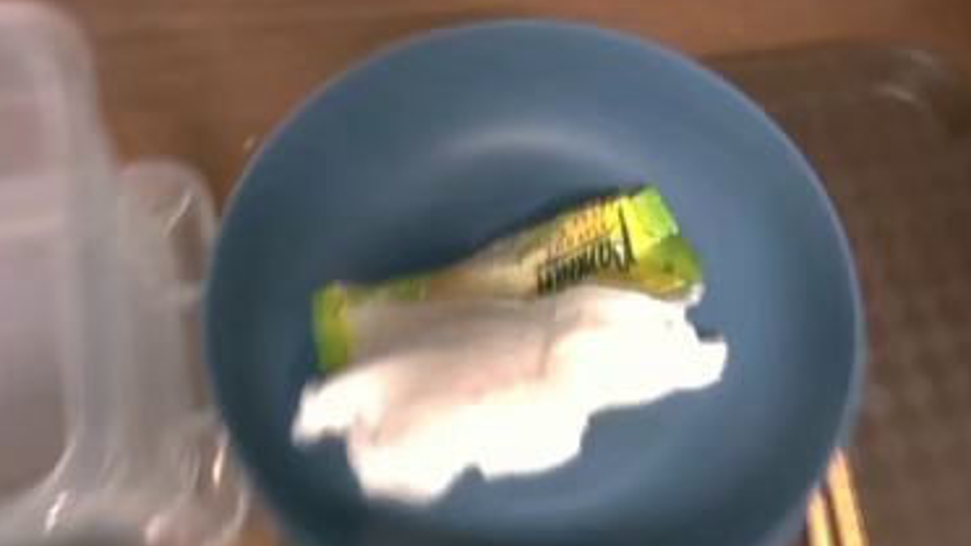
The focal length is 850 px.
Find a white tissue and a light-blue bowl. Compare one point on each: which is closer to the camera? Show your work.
White tissue: pixel (478, 380), depth: about 26.0 cm
Light-blue bowl: pixel (507, 118), depth: about 30.7 cm
Comparison: 26.0 < 30.7
Answer: white tissue
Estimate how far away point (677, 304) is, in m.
0.284
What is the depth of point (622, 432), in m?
0.298
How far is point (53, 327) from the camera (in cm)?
27.0
